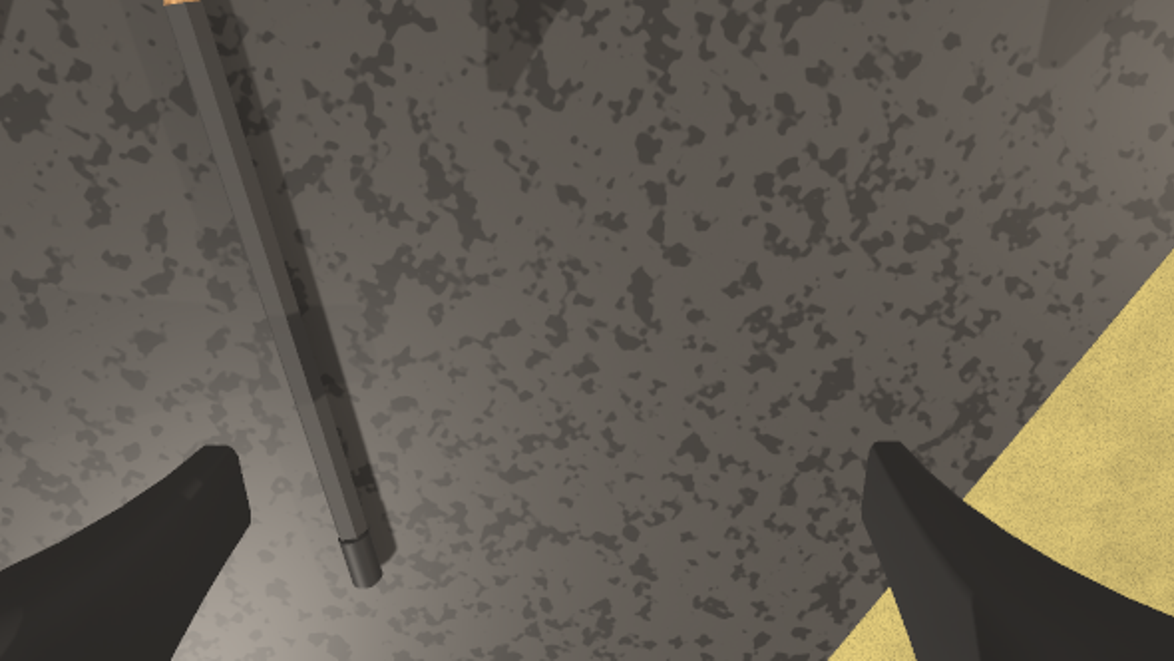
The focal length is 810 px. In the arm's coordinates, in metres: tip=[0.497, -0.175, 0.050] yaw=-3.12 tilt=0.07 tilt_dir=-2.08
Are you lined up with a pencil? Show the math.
Pencil: pixel (265, 263)
Going straight down, the gripper lands at: (566, 342)
Offset right in the image ~ -0.061 m
Offset up in the image ~ 0.021 m
Image right, in the arm's axes = (cos(yaw), sin(yaw)) = (cos(-3.12), sin(-3.12)) = (-1.000, -0.022)
Image up, in the arm's axes = (-sin(yaw), cos(yaw)) = (0.022, -1.000)
Move = offset right * image right + offset up * image up = -0.061 * (-1.000, -0.022) + 0.021 * (0.022, -1.000) = (0.061, -0.020) m
Target = tip + move = (0.497, -0.175) + (0.061, -0.020) = (0.558, -0.195) m
Length of the move = sqrt(0.061**2 + (-0.020)**2) = 0.064 m
Lined up (within 0.02 m)? 0.064 >= 0.02, so no
